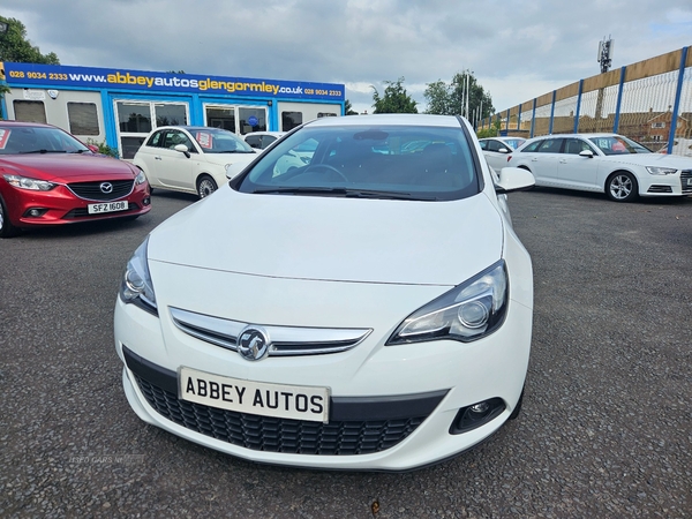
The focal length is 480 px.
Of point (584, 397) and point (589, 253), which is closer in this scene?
point (584, 397)

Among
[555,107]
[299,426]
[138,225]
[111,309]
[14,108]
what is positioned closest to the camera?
[299,426]

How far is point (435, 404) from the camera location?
155 cm

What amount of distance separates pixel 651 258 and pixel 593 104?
13.5 metres

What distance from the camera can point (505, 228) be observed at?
7.07 ft

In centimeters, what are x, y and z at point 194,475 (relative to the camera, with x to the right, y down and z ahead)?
(-56, 80, 180)

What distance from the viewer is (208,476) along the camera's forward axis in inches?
70.8

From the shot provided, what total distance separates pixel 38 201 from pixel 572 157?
9617mm

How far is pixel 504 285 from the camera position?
1.75m

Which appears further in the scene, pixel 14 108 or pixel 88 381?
pixel 14 108

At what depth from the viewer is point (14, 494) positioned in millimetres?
1695

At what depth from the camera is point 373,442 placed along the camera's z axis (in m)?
1.58

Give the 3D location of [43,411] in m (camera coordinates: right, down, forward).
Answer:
(-1.37, 0.69, 2.19)

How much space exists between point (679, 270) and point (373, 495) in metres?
4.32

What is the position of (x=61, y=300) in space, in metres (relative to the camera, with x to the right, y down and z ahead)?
(-2.14, 0.31, 3.65)

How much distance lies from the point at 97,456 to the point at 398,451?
120 cm

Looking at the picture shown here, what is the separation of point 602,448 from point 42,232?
6493 mm

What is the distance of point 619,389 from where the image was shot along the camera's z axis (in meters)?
2.44

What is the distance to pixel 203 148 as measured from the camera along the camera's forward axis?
853cm

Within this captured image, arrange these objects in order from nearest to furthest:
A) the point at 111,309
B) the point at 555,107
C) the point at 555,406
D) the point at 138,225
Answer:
the point at 555,406, the point at 111,309, the point at 138,225, the point at 555,107

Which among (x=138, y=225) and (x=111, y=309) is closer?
(x=111, y=309)

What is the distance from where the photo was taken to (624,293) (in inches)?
155

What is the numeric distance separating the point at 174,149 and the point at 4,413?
689cm
